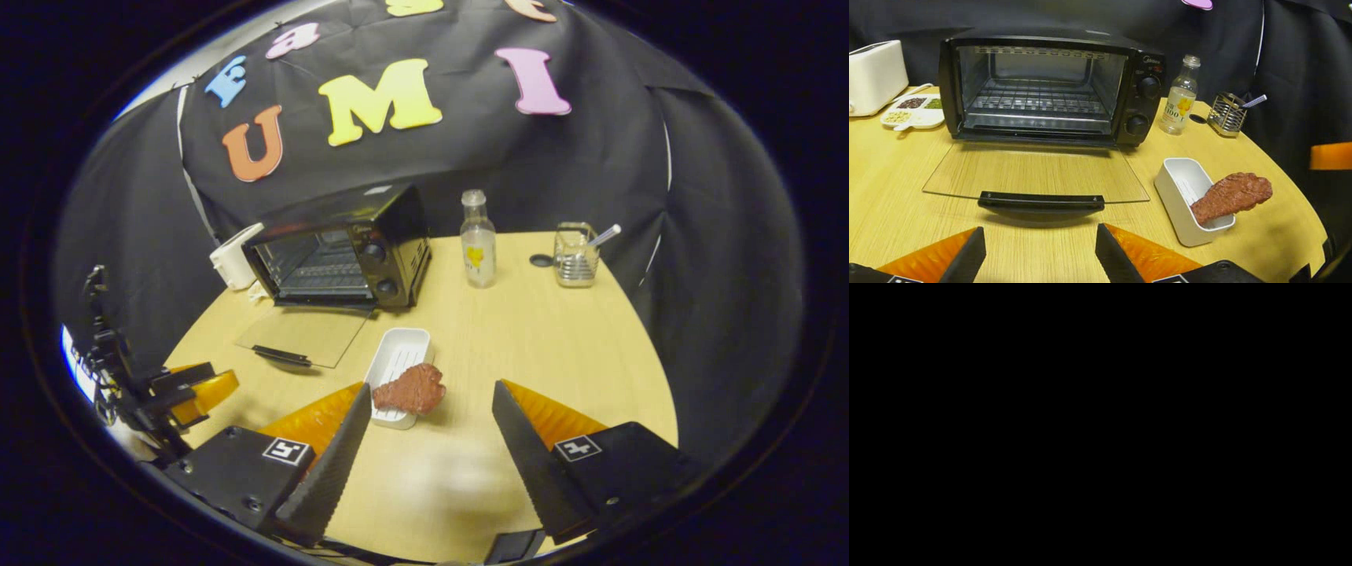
- sensor-to-white tray at x=1183, y=197 distance: 27.6 cm.
- the small divided dish at x=912, y=112 to the food at x=1231, y=195 dist: 58.5 cm.
- the food at x=1231, y=195 observed depth: 27.0 cm.
- farther object (the door handle at x=1041, y=201 | the electric oven at x=1049, y=91): The electric oven.
- measured distance the white toaster at x=867, y=77 to the door handle at x=1041, y=201: 46.8 cm.
- camera proximity point x=949, y=161 vs the small divided dish at x=912, y=112: Point x=949, y=161.
- estimated depth of the white toaster at x=867, y=77: 28.7 cm.
